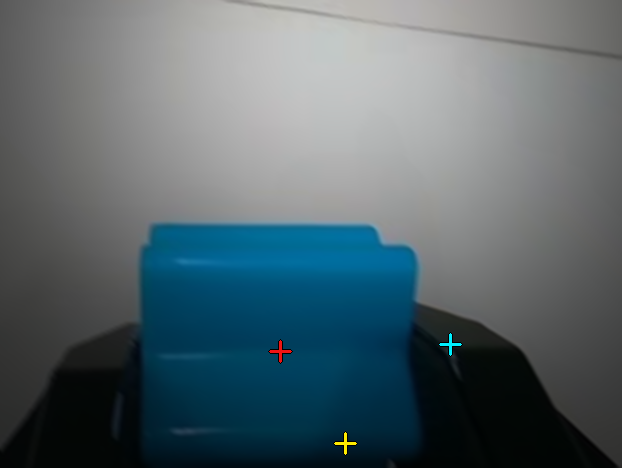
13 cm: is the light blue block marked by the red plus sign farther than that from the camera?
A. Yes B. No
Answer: B
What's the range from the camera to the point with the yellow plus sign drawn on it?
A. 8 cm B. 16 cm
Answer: A
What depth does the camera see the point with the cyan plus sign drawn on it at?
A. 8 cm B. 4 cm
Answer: A
